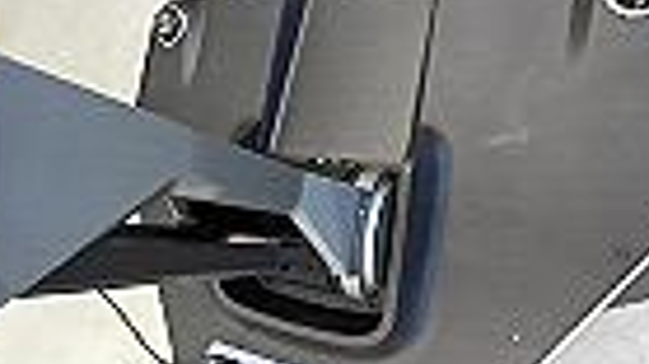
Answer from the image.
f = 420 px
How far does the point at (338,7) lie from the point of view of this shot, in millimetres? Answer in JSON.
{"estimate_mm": 550}
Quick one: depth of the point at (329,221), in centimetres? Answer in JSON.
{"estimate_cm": 31.8}
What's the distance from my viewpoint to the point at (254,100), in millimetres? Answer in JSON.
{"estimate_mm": 523}
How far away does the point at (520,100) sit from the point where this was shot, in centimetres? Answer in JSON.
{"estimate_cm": 39.2}
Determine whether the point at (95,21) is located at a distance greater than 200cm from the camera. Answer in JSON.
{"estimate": false}
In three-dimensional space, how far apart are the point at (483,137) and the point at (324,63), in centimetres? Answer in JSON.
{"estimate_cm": 23.0}
